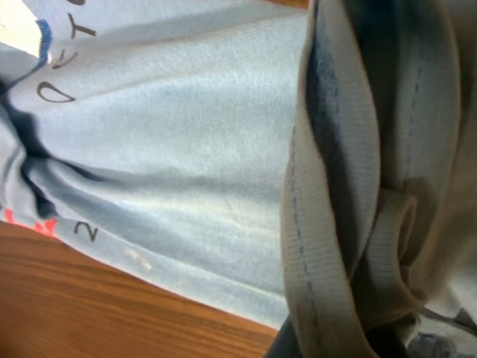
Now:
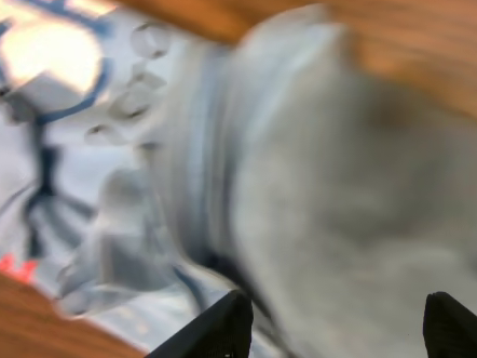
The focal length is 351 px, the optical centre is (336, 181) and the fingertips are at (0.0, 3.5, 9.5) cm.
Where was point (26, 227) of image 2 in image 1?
[30, 189]
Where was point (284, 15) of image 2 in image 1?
out of view
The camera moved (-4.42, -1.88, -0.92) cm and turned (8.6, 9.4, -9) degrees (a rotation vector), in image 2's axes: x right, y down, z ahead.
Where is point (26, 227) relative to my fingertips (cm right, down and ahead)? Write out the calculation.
Match in image 1: (30, 189)
Lens distortion: small
Corrected for the turn = (30, 189) rotated by (-8.6, -9.4, 9) degrees = (-93, 186)
Disparity in x = -93 - 26 = -119 px
Pixels from centre = -93 - 336 = -429 px
Depth = (focal length × move right - pixels from centre × move ahead) / disparity = (351 × (-4.42) - (-429) × (-0.92)) / (-119) = (-1551.42 - 394.68) / (-119) = -1946.1 / (-119) = 16.4 cm
Right of the camera ≈ -14.7 cm
Down from the camera ≈ 2.2 cm
From the fingertips = (right, down, depth) - fingertips = (-14.7, 2.2, 16.4) - (0.0, 3.5, 9.5) = (-14.7, -1.3, 6.9) cm
Between the fingers? no
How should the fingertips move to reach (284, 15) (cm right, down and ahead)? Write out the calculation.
Match in image 1: out of view, so can't triangulate
Depth by eye ≈ 14.3 cm
Right of the camera = (x - centre x) × depth / focal length = (284 - 336) × 14.3 / 351 = -2.1 cm
Down from the camera = (y - centre y) × depth / focal length = (15 - 181) × 14.3 / 351 = -6.8 cm
From the fingertips = (right, down, depth) - fingertips = (-2.1, -6.8, 14.3) - (0.0, 3.5, 9.5) = (-2.1, -10.3, 4.8) cm
Between the fingers? no
